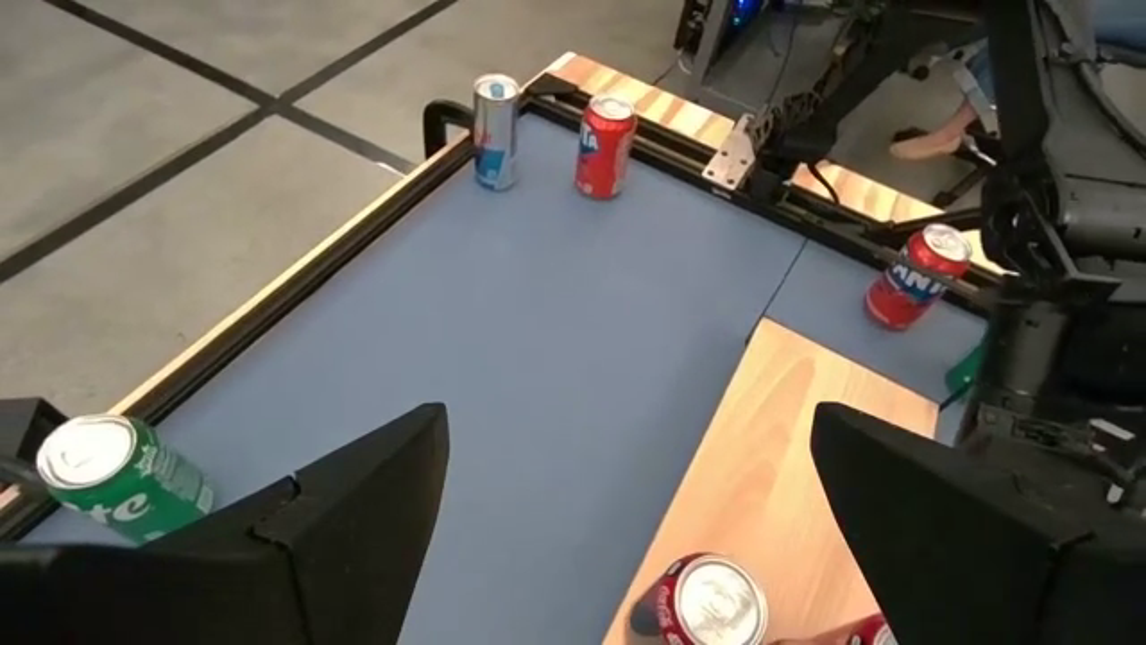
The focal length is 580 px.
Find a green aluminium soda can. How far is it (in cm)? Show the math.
Pixel: (113, 473)
Edge pixels: (102, 523), (150, 429)
Size in the image = √((150 − 102)² + (523 − 429)²) = 106 px
Physical size ≈ 6.7 cm
Depth = focal length × physical size ÷ size in the image = 580 × 6.7 ÷ 106 = 36.7 cm
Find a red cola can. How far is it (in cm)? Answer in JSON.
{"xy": [702, 608], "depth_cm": 32.9}
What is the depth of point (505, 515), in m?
0.509
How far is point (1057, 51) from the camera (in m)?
0.356
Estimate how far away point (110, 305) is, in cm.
150.0
